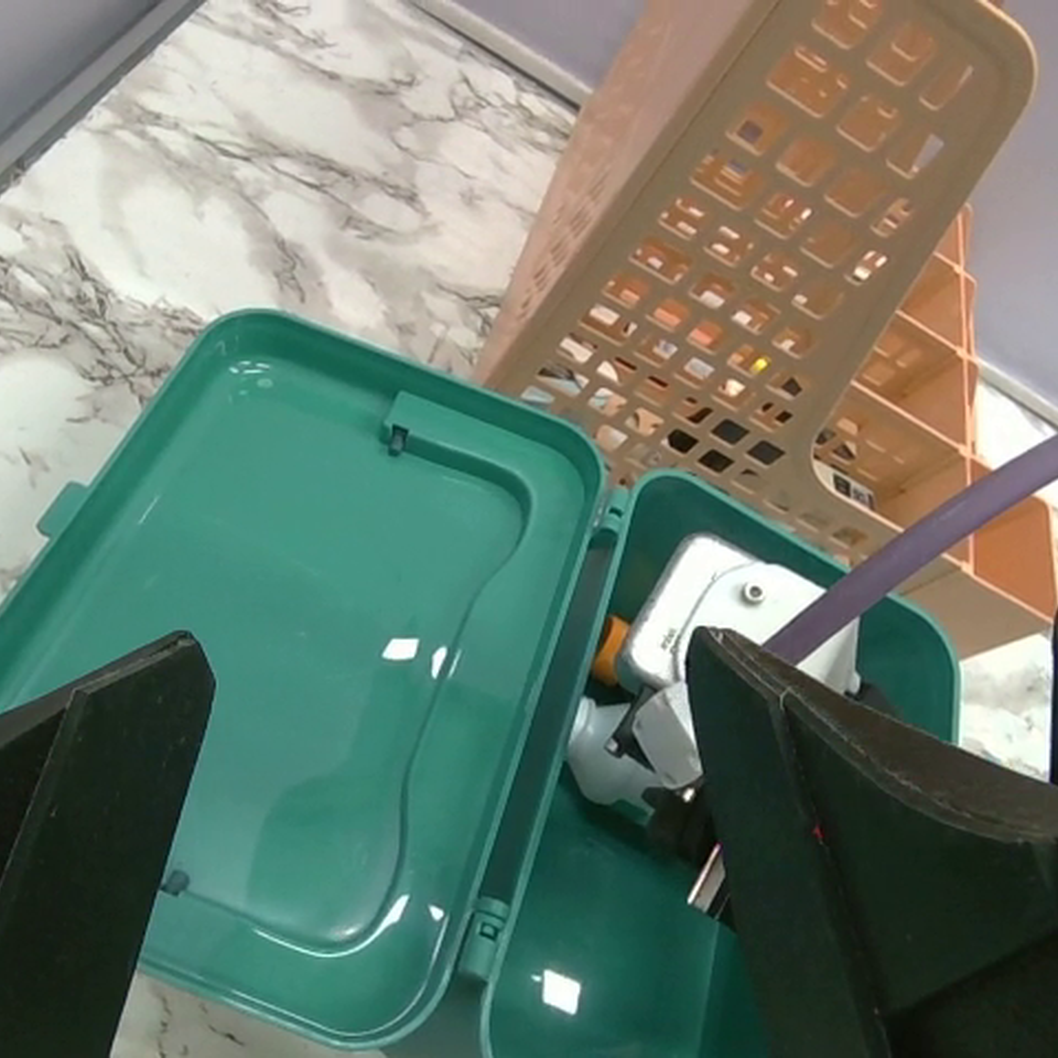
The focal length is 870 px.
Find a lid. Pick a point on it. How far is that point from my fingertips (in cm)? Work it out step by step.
Where the fingertips would meet: pixel (446, 648), depth: about 14.9 cm
Lid: pixel (360, 523), depth: about 30.5 cm
Ahead = object depth - fingertip depth = 30.5 - 14.9 = 15.6 cm
Right of the fingertips: about -3.8 cm
Down from the fingertips: about -2.5 cm
Distance = sqrt(ahead^2 + right^2 + down^2) = sqrt(15.6^2 + (-3.8)^2 + (-2.5)^2) = 16.2 cm
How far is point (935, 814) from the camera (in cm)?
7.1
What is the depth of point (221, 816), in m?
0.245
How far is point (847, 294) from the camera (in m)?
0.320
